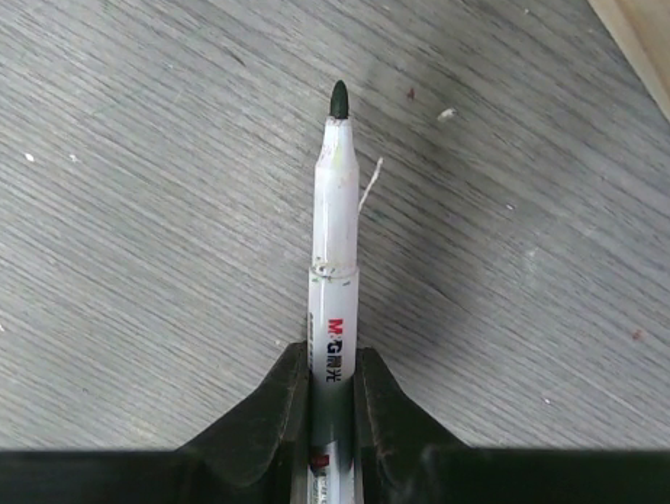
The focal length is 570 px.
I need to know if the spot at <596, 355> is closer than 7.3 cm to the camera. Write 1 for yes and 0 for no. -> 0
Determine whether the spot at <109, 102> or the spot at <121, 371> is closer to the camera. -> the spot at <109, 102>
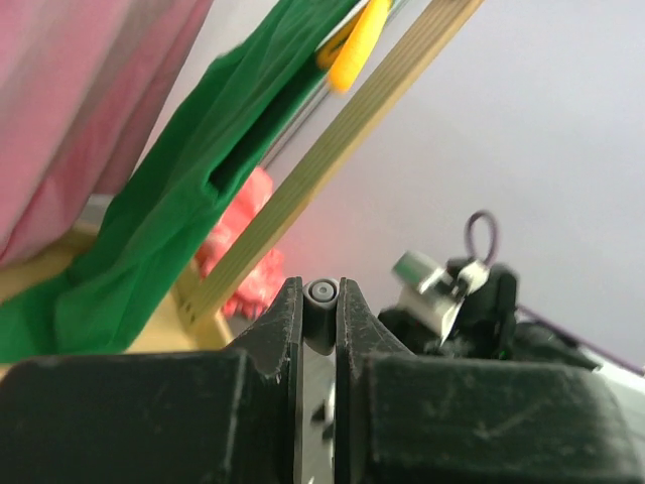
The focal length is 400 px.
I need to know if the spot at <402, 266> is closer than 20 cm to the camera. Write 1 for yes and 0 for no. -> 0
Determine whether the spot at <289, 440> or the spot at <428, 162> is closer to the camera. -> the spot at <289, 440>
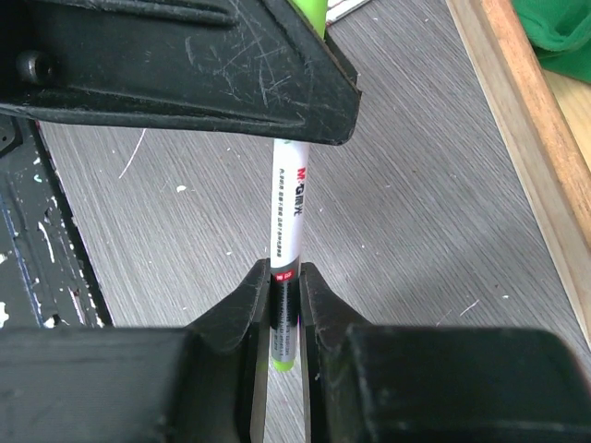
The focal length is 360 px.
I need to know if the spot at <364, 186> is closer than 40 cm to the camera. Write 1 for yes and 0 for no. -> 1
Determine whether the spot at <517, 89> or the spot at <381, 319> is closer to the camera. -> the spot at <517, 89>
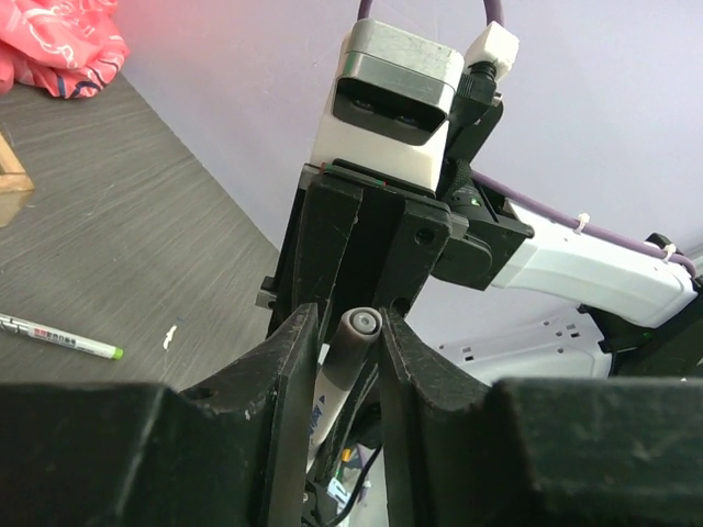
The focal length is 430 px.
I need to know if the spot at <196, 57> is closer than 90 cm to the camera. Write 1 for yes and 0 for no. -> 1
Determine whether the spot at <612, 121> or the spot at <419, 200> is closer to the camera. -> the spot at <419, 200>
